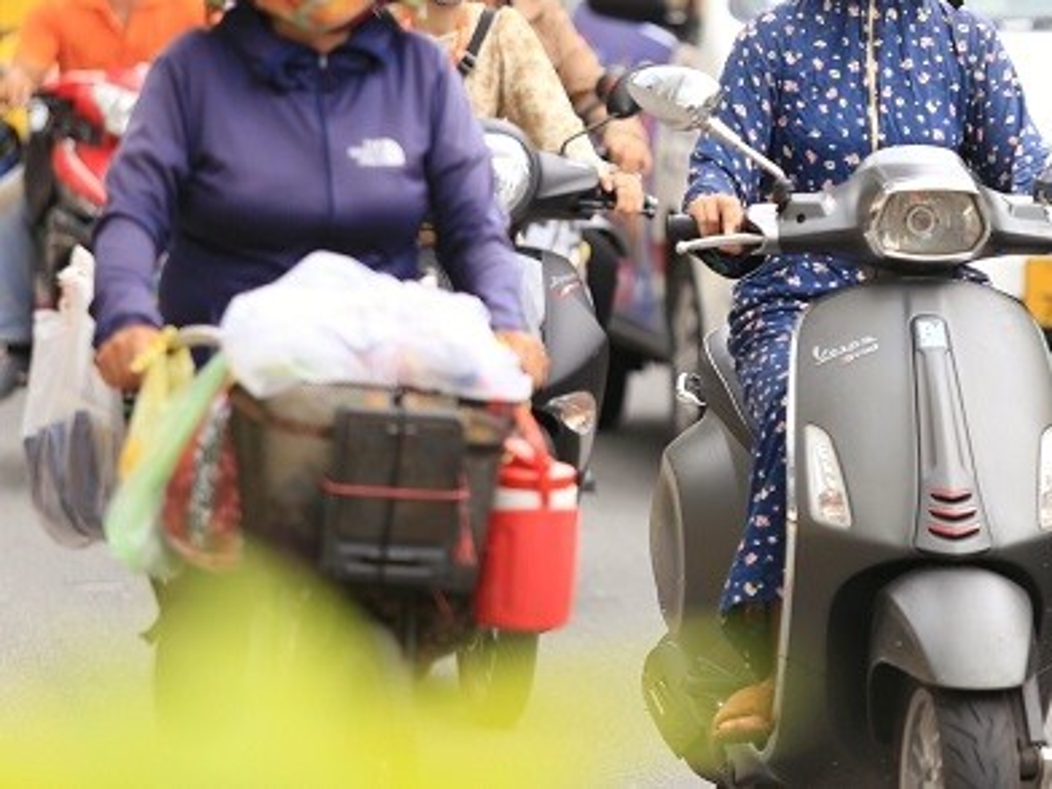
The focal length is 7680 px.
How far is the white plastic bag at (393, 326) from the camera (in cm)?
955.9
